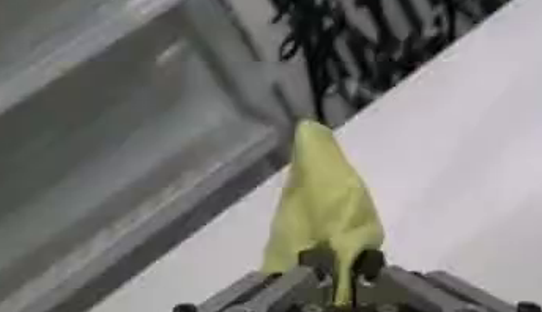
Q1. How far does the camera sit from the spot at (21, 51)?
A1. Approx. 1323 millimeters.

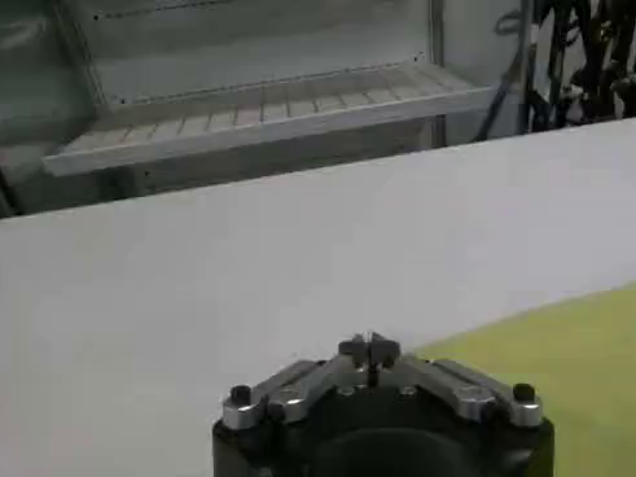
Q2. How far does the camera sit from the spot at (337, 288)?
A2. Approx. 273 millimeters.

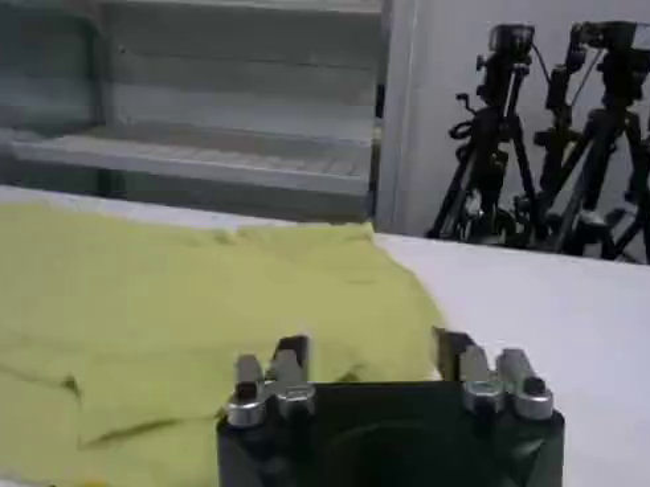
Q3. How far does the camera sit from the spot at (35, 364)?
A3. Approx. 297 millimeters.

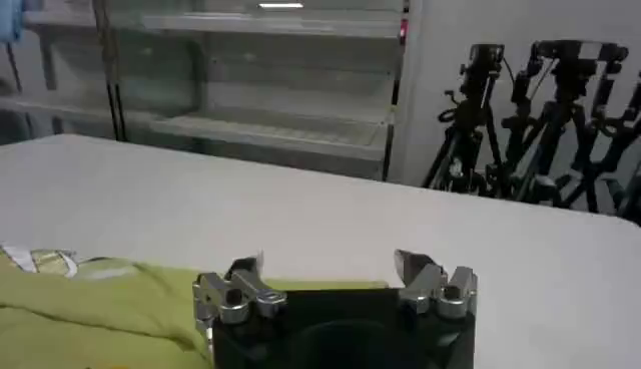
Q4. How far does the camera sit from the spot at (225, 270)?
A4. Approx. 359 millimeters.

